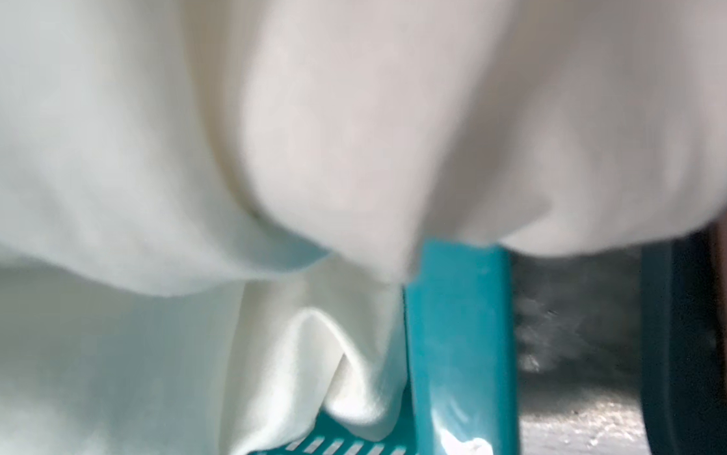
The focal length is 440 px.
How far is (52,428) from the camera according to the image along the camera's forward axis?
10.6cm

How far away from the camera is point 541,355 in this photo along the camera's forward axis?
0.500ft

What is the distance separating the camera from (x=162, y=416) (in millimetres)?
130

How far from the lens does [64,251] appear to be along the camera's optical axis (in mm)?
61

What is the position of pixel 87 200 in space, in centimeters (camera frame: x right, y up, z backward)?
(-2.8, 0.2, -5.4)

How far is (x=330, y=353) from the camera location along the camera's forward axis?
6.18 inches

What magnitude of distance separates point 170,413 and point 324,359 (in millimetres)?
48

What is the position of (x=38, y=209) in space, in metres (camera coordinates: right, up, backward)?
(-0.034, 0.001, -0.057)

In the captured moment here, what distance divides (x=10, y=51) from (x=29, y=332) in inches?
2.82

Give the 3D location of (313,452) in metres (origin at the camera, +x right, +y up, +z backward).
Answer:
(-0.019, -0.084, -0.174)

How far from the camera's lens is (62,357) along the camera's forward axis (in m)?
0.106

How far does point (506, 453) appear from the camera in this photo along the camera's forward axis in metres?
0.055

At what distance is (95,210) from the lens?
0.055 m

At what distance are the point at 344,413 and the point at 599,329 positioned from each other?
9.8 cm

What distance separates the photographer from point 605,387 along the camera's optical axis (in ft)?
0.456
